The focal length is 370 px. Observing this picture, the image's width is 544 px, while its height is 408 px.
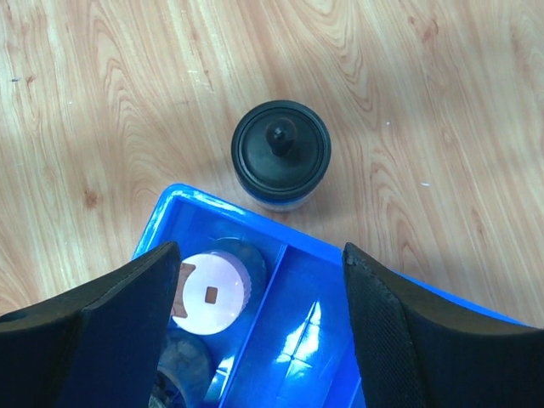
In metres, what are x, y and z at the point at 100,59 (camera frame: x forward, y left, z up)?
(0.345, 0.163, 0.137)

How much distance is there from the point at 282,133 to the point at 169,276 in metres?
0.094

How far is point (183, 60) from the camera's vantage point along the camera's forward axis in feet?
1.124

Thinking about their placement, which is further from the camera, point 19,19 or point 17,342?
point 19,19

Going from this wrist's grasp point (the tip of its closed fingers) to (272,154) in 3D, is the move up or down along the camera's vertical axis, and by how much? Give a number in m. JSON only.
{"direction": "up", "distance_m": 0.048}

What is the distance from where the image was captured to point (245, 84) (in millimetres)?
339

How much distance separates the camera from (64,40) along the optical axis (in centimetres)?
34.7

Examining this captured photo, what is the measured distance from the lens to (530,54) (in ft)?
1.100

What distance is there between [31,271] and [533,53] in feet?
1.647

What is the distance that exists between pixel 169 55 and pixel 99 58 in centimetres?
6.7

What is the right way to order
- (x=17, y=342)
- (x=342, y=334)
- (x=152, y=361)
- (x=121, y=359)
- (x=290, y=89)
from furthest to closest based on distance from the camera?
1. (x=290, y=89)
2. (x=342, y=334)
3. (x=152, y=361)
4. (x=121, y=359)
5. (x=17, y=342)

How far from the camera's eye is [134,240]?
329mm

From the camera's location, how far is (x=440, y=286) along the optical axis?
0.320 metres

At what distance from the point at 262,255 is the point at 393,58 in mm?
218

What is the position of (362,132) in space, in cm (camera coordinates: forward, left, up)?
(33.3, -8.3, 6.6)

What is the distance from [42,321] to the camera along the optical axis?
6.9cm

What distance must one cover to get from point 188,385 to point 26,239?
21.1 cm

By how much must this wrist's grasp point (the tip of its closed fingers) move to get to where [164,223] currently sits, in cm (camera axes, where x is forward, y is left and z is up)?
(9.6, 6.6, 0.6)

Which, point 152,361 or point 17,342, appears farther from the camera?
point 152,361

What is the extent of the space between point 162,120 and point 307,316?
22.0 centimetres

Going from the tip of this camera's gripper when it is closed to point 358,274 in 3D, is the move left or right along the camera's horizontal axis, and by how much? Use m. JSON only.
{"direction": "right", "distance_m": 0.033}

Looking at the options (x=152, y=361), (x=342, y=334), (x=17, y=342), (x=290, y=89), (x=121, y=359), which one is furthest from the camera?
(x=290, y=89)

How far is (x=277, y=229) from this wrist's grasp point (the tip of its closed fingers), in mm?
92

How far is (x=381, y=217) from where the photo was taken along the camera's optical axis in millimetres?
326

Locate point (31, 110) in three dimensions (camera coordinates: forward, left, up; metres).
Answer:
(0.342, 0.227, 0.089)

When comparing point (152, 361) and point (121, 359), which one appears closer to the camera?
point (121, 359)

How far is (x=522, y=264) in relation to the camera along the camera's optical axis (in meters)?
0.319
